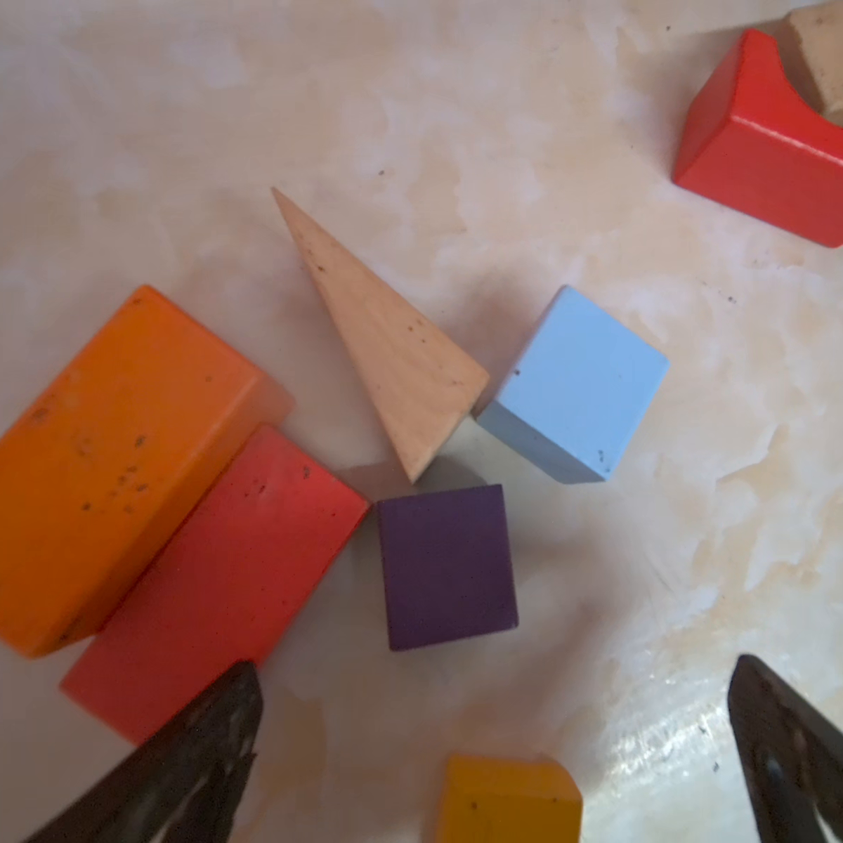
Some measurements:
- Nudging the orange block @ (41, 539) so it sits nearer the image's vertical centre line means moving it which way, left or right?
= right
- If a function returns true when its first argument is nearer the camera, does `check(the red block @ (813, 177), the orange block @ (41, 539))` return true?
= no
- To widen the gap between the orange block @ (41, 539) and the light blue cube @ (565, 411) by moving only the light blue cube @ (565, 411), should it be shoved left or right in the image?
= right
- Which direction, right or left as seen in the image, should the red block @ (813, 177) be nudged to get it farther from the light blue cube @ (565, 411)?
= right
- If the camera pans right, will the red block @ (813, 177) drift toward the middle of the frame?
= yes
